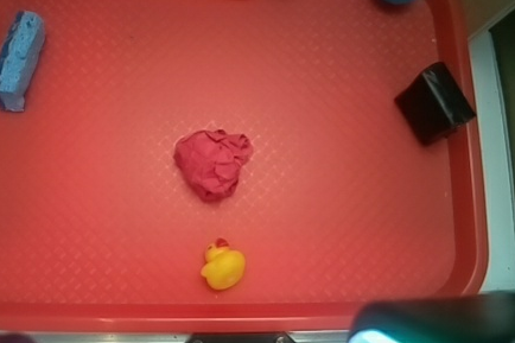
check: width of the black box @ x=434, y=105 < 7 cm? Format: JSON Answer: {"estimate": true}
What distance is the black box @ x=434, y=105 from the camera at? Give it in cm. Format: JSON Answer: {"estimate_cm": 26.7}
